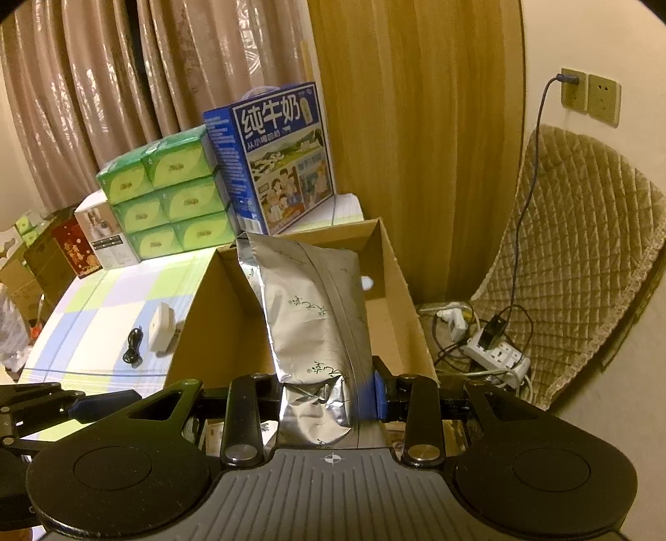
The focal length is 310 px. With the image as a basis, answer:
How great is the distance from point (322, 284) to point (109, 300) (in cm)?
64.8

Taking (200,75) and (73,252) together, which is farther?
(200,75)

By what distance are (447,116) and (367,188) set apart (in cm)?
26.0

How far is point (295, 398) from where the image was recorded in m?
0.096

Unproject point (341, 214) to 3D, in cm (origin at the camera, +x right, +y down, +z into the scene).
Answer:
(2.2, -15.5, 64.6)

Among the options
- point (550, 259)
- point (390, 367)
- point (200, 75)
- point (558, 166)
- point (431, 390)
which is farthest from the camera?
point (200, 75)

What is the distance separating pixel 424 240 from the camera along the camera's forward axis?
818 millimetres

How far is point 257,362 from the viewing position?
38.8 cm

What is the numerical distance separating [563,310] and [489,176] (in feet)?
1.295

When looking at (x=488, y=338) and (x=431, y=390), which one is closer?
(x=431, y=390)

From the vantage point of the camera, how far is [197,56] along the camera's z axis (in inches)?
41.03

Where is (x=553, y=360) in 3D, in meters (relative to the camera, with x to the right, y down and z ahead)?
(0.471, 0.154, 0.527)

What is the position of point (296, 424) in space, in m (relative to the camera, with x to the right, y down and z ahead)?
(-0.011, 0.043, 0.092)

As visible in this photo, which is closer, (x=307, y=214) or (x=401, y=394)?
(x=401, y=394)

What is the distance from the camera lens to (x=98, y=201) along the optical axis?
1.749ft

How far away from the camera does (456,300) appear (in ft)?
3.196

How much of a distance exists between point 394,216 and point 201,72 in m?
1.160

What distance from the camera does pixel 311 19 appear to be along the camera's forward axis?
44.7 centimetres

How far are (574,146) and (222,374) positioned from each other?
69.5cm

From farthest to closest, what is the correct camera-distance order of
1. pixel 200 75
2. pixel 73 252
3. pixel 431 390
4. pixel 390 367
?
1. pixel 200 75
2. pixel 73 252
3. pixel 390 367
4. pixel 431 390

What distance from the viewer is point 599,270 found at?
39.8cm

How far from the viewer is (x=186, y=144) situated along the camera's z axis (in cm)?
46.9

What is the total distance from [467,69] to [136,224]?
2.653 ft
